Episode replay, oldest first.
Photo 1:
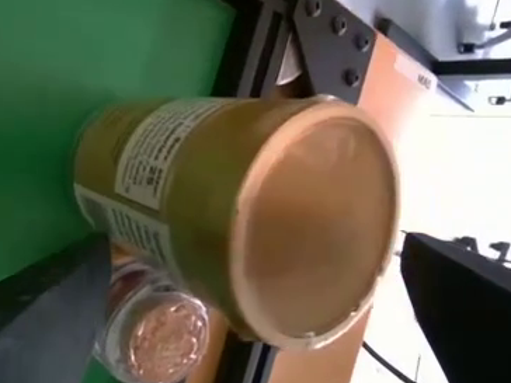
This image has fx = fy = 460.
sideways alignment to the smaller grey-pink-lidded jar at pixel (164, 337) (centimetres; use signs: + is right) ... -2.7
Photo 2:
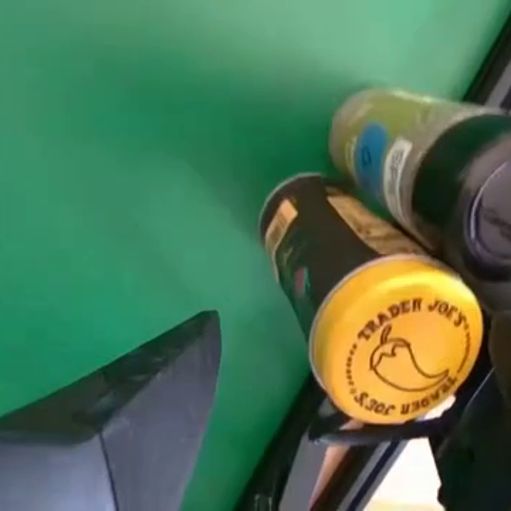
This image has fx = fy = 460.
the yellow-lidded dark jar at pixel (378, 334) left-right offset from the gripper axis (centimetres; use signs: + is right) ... +0.4
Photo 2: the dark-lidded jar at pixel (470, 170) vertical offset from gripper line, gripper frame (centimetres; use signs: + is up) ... +3.5
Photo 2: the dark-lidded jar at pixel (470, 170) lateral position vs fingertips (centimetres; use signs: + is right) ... +2.8
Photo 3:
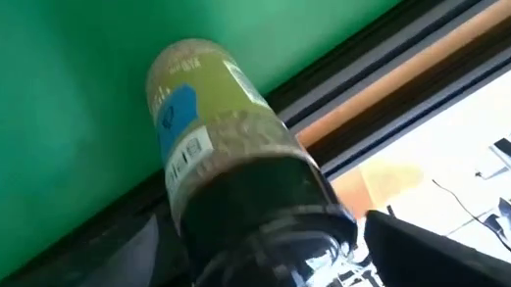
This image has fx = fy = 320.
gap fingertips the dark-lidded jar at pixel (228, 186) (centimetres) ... 3.6
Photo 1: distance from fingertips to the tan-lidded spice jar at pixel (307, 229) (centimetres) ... 1.5
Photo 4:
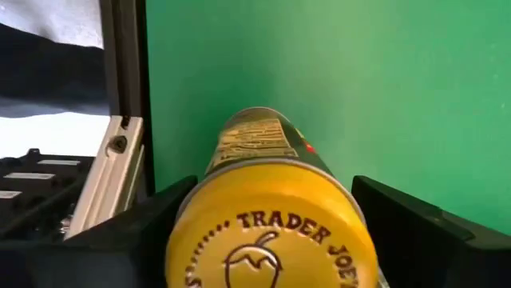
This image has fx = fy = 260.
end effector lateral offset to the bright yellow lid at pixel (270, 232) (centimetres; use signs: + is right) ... -0.7
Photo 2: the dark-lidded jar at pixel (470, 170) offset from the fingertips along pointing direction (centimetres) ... 2.2
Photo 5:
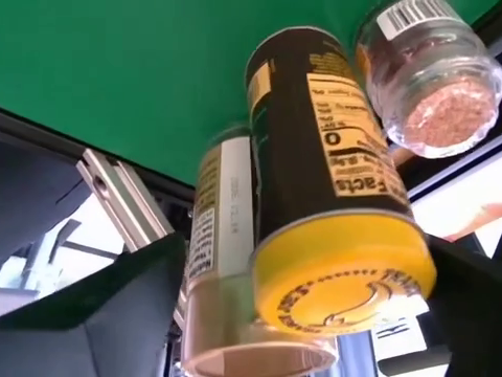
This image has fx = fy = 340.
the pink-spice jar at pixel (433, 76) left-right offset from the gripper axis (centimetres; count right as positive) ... +4.0
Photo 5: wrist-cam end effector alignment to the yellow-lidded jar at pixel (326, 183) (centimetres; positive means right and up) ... [+0.4, +2.5]
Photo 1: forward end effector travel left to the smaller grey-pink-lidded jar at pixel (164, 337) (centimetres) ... 2.2
